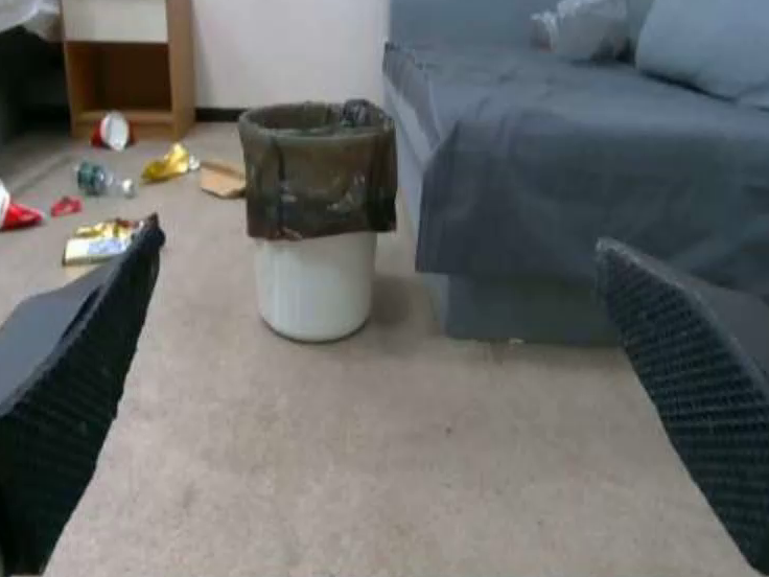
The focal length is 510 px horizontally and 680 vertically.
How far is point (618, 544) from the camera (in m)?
0.507
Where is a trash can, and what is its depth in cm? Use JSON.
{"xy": [320, 159], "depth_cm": 72.1}
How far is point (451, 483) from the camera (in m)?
0.583
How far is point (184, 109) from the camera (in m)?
1.912
